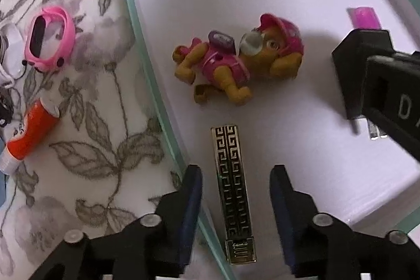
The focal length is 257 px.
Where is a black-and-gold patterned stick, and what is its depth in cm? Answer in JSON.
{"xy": [233, 188], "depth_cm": 13.4}
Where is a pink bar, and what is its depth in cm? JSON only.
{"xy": [364, 17], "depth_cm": 18.1}
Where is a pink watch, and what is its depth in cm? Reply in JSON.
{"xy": [49, 38], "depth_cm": 18.4}
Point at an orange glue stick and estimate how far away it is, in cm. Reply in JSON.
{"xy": [31, 138], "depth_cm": 14.4}
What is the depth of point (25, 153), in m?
0.146
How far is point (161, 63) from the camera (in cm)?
17.5
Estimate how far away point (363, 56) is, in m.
0.134
